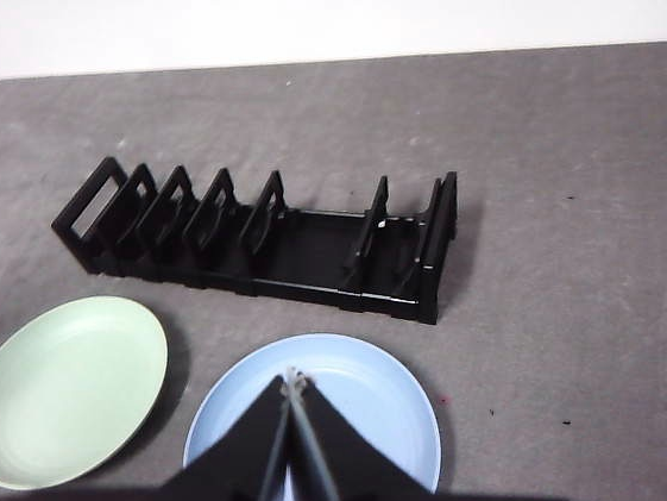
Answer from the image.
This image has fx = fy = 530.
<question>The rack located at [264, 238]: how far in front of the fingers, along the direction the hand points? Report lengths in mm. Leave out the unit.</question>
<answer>427</answer>
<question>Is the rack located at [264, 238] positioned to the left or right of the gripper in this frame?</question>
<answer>left</answer>
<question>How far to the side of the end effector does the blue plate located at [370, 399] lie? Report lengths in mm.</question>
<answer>63 right</answer>
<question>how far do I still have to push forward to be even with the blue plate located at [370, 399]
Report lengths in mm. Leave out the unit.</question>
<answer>269</answer>
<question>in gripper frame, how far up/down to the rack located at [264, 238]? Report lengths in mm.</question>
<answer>87 down</answer>
